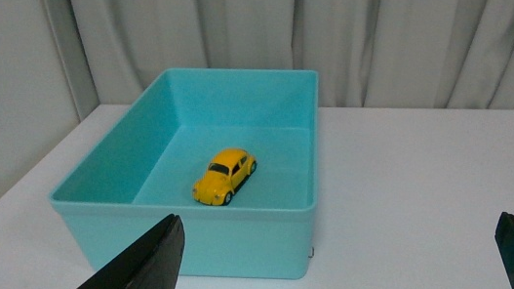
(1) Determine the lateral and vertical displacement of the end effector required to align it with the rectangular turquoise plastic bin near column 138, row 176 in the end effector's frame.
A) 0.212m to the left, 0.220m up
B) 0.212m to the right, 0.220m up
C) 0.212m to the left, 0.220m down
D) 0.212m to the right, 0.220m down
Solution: C) 0.212m to the left, 0.220m down
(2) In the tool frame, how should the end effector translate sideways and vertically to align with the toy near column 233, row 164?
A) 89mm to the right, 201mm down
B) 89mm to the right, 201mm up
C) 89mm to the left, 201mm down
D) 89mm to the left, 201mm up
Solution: C) 89mm to the left, 201mm down
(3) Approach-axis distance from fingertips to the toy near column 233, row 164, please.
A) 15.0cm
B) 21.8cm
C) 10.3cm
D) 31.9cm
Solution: D) 31.9cm
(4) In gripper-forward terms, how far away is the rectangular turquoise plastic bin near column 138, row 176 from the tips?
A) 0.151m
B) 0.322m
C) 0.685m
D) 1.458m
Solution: B) 0.322m
